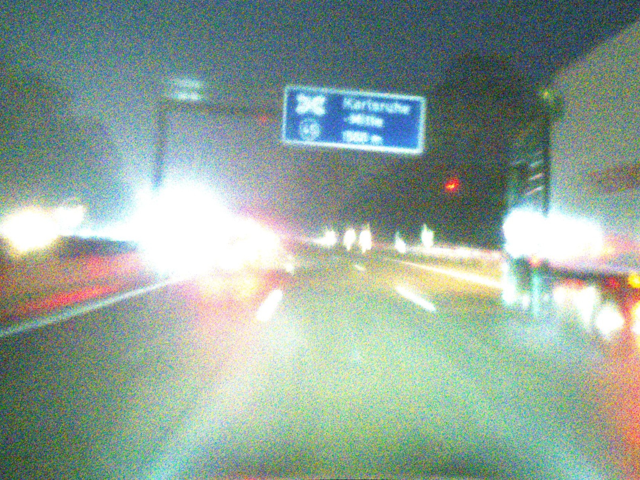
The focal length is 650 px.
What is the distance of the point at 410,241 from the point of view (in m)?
64.6

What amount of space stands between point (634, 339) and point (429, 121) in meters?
23.5

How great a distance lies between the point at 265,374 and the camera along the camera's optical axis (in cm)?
728

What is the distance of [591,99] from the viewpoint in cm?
902

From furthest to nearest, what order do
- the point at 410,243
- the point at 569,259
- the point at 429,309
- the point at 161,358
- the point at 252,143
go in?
the point at 410,243 → the point at 252,143 → the point at 429,309 → the point at 569,259 → the point at 161,358

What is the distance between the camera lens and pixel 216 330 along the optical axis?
1088cm

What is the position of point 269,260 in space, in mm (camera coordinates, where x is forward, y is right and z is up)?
(24160, -1873, -736)

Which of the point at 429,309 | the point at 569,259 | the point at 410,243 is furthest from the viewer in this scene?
the point at 410,243

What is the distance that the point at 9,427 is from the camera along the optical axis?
5447mm

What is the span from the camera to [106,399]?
20.5ft

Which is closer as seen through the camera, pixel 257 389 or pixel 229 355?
pixel 257 389

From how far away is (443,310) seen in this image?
13865 millimetres

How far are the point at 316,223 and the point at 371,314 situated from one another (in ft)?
55.6

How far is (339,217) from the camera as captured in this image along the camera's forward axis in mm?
30335

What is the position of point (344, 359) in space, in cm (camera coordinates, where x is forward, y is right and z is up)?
(835, 31, -147)

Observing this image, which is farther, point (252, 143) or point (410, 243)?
point (410, 243)

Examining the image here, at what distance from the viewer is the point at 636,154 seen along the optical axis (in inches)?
300

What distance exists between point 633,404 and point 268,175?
25.0 m

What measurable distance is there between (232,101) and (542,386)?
25.4m

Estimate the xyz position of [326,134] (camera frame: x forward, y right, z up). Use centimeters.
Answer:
(2983, 31, 465)

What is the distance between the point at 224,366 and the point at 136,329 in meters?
3.71

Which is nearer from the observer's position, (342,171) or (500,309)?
(500,309)

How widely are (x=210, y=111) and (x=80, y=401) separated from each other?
24.9m
